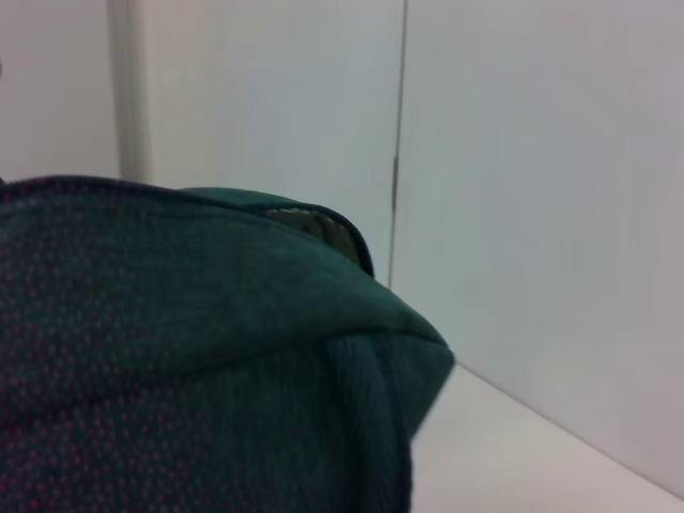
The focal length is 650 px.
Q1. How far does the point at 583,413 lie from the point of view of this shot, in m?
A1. 0.40 m

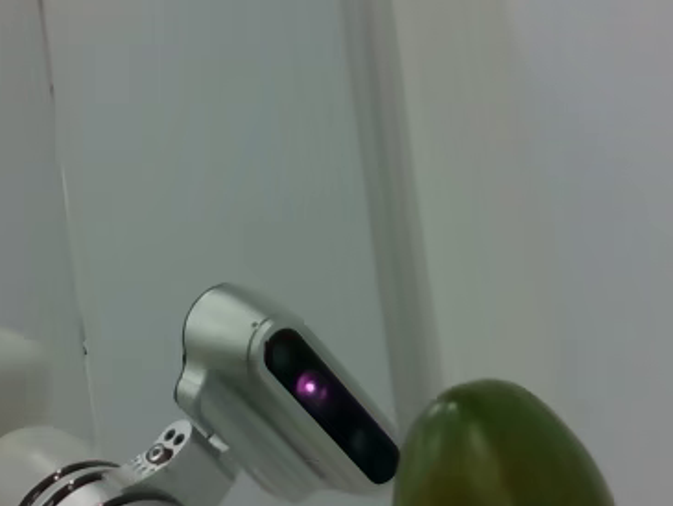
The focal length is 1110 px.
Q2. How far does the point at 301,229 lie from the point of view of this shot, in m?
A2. 1.37 m

